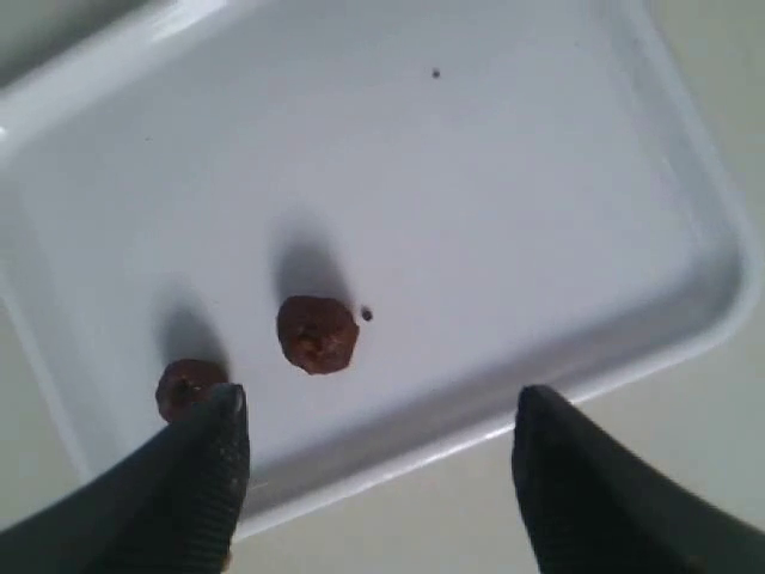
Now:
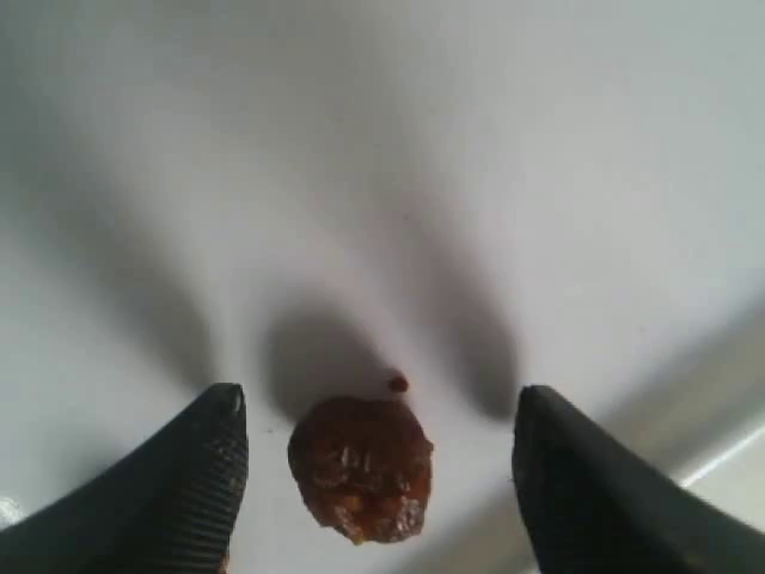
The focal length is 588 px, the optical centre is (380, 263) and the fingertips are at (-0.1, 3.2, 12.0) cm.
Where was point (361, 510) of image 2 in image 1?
[312, 349]
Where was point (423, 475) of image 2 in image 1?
[348, 328]
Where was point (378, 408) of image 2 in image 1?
[328, 300]
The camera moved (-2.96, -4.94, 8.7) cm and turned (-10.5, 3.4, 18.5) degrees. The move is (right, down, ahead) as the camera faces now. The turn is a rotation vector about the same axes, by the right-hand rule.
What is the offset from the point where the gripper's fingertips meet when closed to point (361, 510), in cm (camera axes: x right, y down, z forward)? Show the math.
Same point in image 1: (312, 349)
Lens distortion: small
With the camera's turn undone = (312, 349) rotated by (10.5, -3.4, -18.5) degrees = (292, 265)
Parallax in y = 265 - 510 = -245 px
Pixels from centre = 265 - 263 = 2 px
Depth = (focal length × move down - pixels from centre × move ahead) / parallax = (588 × (-4.94) - 2 × 8.7) / (-245) = (-2904.72 - 17.4) / (-245) = -2922.12 / (-245) = 11.9 cm
Right of the camera = (x - centre x) × depth / focal length = (361 - 380) × 11.9 / 588 = -0.4 cm
Down from the camera = (y - centre y) × depth / focal length = (510 - 263) × 11.9 / 588 = 5.0 cm
Offset = (right, down, depth) - fingertips = (-0.4, 5.0, 11.9) - (-0.1, 3.2, 12.0) = (-0.3, 1.8, -0.1) cm
Between the fingers? maybe
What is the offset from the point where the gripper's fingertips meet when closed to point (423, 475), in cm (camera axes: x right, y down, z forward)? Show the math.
Same point in image 1: (348, 328)
Lens distortion: small
With the camera's turn undone = (348, 328) rotated by (10.5, -3.4, -18.5) degrees = (319, 234)
Parallax in y = 234 - 475 = -241 px
Pixels from centre = 234 - 263 = -29 px
Depth = (focal length × move down - pixels from centre × move ahead) / parallax = (588 × (-4.94) - (-29) × 8.7) / (-241) = (-2904.72 - (-252.3)) / (-241) = -2652.42 / (-241) = 11.0 cm
Right of the camera = (x - centre x) × depth / focal length = (423 - 380) × 11.0 / 588 = 0.8 cm
Down from the camera = (y - centre y) × depth / focal length = (475 - 263) × 11.0 / 588 = 4.0 cm
Offset = (right, down, depth) - fingertips = (0.8, 4.0, 11.0) - (-0.1, 3.2, 12.0) = (0.9, 0.8, -1.0) cm
Between the fingers? yes
